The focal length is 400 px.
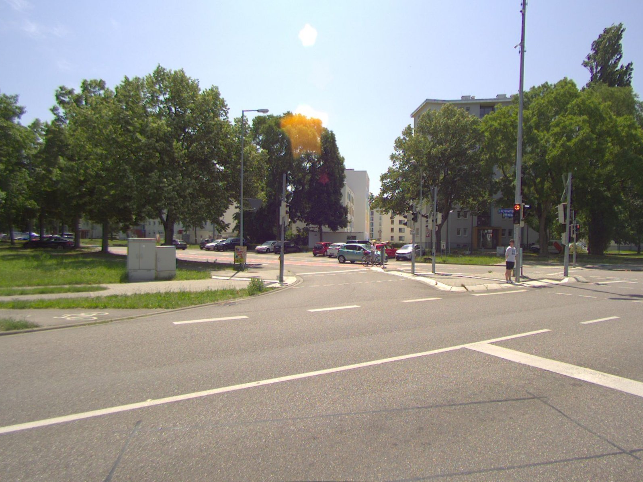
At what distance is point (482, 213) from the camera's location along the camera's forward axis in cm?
6366

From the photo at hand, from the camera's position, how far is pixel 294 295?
37.5 ft

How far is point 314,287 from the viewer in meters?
13.1

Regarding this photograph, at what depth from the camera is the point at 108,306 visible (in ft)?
29.6

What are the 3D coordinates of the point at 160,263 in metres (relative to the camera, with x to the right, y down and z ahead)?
(-6.72, 0.91, 16.54)

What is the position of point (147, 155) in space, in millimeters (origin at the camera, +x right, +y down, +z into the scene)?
(-11311, -5374, 25929)

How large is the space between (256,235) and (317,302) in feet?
201

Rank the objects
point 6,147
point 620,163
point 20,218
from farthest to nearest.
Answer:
point 20,218 → point 6,147 → point 620,163

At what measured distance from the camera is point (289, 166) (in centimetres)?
5999

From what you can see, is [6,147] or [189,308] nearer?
[189,308]

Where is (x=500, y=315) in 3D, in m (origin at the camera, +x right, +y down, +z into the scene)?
(3.75, 1.49, 8.26)

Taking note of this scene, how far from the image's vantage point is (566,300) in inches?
410

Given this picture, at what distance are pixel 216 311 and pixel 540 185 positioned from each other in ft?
146

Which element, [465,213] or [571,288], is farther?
[465,213]

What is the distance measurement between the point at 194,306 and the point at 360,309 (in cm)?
392

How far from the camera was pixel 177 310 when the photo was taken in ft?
29.1

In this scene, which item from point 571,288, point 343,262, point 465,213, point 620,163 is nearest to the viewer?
point 571,288

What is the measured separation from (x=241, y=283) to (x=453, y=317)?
328 inches

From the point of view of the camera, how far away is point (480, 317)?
7.95 metres

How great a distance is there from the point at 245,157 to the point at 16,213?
3713 cm

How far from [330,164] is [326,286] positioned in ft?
172

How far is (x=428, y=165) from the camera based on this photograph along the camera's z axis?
45.1 meters

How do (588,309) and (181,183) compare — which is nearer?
(588,309)
